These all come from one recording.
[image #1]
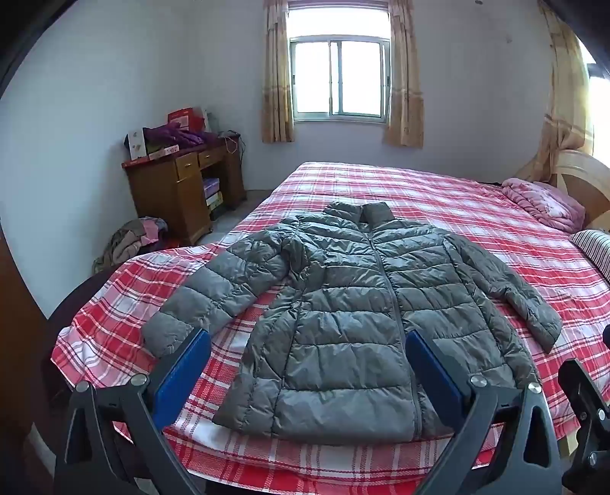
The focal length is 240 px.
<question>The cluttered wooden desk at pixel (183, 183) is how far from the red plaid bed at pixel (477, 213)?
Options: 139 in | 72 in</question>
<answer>72 in</answer>
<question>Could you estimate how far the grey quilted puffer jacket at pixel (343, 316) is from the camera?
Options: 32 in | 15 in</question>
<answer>15 in</answer>
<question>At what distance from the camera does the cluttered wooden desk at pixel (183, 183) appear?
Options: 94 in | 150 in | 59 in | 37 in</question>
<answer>59 in</answer>
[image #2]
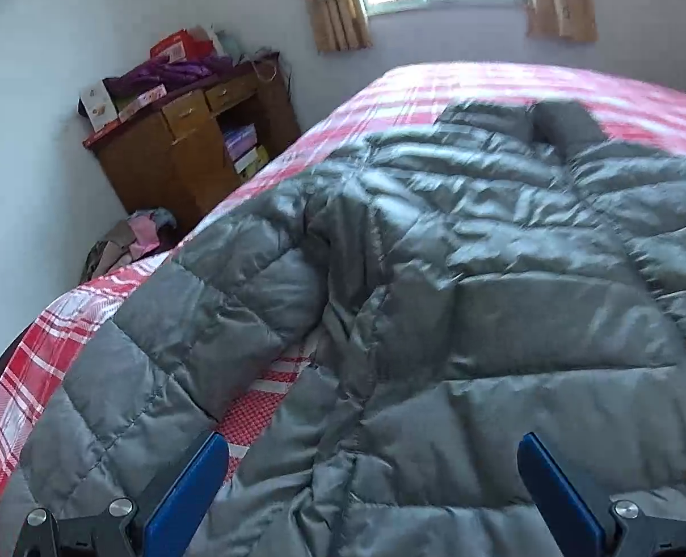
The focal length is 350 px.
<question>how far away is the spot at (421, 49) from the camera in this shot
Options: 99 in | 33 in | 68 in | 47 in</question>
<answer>68 in</answer>
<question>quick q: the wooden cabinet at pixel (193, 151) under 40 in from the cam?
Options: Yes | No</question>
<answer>No</answer>
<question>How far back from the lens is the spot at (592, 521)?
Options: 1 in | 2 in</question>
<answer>2 in</answer>
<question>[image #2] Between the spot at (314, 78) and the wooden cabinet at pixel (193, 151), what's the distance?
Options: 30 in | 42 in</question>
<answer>42 in</answer>
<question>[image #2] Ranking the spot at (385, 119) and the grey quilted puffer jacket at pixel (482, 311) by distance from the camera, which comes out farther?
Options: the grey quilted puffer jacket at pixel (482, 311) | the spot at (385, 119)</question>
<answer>the spot at (385, 119)</answer>
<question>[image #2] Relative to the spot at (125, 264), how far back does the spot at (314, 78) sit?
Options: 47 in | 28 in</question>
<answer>28 in</answer>
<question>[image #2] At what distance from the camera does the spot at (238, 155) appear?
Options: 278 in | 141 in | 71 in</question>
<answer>71 in</answer>
